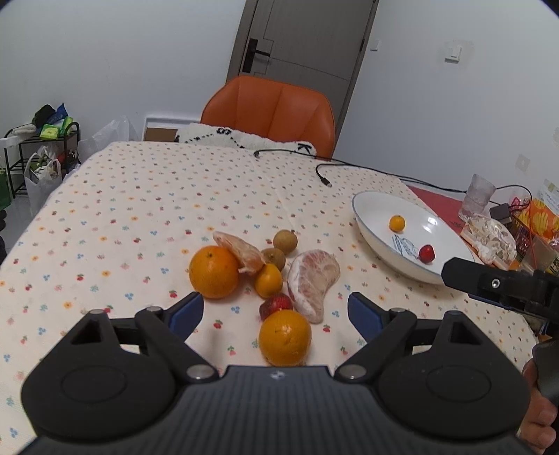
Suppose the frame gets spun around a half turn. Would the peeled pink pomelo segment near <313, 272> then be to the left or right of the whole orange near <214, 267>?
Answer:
left
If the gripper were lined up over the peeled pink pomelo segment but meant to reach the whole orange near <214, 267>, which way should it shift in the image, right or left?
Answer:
left
